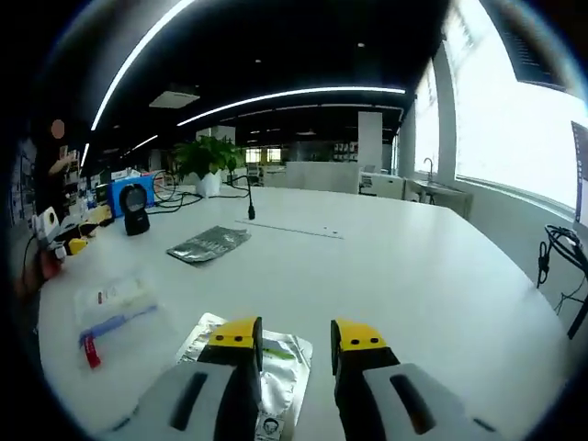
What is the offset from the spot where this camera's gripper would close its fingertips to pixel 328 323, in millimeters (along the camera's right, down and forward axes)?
(13, 45, 55)

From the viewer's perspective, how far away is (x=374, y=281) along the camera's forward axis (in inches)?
10.01

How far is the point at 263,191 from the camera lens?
970mm

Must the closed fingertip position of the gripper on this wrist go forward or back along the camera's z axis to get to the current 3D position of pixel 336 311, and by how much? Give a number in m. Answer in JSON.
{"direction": "forward", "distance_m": 0.072}

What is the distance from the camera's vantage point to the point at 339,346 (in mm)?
76

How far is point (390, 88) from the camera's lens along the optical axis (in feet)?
9.41

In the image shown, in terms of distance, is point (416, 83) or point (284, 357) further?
point (416, 83)

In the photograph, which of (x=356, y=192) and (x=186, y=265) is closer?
(x=186, y=265)

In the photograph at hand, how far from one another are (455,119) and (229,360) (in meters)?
2.22

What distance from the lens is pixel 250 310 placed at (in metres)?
0.20

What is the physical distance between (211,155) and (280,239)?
638mm

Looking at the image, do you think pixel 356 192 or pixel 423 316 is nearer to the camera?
pixel 423 316

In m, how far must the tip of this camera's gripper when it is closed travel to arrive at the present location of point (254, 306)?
0.11

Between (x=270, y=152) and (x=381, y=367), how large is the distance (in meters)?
5.59

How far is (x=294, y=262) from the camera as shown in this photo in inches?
12.00

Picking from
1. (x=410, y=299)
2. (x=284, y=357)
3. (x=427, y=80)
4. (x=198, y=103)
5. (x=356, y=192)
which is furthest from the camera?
(x=198, y=103)

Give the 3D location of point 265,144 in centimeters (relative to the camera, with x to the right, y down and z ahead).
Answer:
(-114.1, -237.5, 524.5)

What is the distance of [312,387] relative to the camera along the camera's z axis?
0.11 m

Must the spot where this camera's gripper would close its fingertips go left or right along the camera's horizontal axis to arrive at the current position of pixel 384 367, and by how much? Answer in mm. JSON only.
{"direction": "right", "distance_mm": 19}

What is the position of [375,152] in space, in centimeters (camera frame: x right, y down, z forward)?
(185.7, -196.9, 467.2)

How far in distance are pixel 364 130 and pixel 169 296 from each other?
17.690 feet

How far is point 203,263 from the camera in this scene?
0.931ft

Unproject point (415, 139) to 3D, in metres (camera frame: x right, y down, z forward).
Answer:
(2.184, -1.724, 3.127)

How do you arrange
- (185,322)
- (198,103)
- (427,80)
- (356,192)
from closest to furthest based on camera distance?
(185,322)
(356,192)
(427,80)
(198,103)

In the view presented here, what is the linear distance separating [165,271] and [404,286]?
0.36 meters

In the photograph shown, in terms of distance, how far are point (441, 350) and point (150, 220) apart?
0.75m

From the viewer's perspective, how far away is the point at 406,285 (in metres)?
0.24
